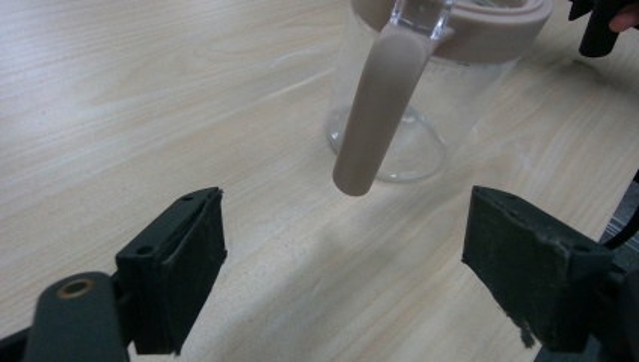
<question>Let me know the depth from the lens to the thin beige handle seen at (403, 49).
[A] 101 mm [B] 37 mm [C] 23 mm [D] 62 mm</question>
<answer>[A] 101 mm</answer>
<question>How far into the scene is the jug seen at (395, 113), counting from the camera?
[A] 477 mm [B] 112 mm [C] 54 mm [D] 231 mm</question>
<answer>[B] 112 mm</answer>
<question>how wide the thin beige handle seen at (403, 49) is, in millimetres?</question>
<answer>17 mm</answer>
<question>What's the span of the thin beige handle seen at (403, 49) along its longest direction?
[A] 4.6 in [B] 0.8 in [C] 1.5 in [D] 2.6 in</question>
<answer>[D] 2.6 in</answer>
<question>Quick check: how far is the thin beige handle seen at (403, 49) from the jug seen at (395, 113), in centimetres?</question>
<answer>2.1 cm</answer>
